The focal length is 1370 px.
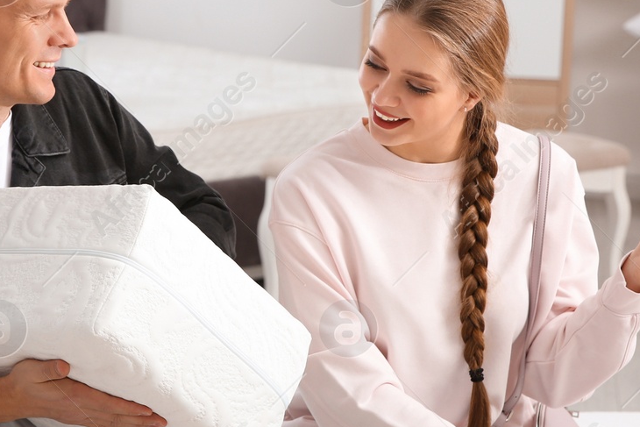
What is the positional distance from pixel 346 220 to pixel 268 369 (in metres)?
0.25

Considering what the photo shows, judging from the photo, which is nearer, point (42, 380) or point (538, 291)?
point (42, 380)

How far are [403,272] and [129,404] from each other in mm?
399

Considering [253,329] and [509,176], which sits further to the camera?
[509,176]

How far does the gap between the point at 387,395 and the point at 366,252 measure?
0.16 meters

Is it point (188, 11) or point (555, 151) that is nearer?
point (555, 151)

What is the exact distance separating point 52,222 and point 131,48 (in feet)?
10.6

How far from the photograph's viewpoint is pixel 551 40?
4.47 metres

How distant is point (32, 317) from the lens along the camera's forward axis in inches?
48.1

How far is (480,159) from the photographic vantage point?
1.59 metres

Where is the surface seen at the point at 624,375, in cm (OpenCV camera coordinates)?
(66, 35, 308)

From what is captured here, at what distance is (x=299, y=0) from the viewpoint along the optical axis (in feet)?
16.2

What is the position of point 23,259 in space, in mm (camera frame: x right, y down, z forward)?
(-276, 43, 1262)

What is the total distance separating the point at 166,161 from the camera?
1.63m

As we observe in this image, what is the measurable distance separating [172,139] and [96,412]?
199 centimetres

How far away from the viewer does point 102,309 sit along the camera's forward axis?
119 cm

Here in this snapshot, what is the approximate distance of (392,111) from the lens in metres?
1.53

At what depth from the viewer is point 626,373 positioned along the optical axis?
310cm

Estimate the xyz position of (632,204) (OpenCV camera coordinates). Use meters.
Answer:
(1.06, -0.03, 4.85)

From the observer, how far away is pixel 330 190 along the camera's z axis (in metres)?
1.53

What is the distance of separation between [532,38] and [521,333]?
2.99m

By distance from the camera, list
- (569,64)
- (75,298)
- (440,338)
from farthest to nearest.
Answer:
(569,64) → (440,338) → (75,298)

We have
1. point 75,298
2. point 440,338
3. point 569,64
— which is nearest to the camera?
point 75,298
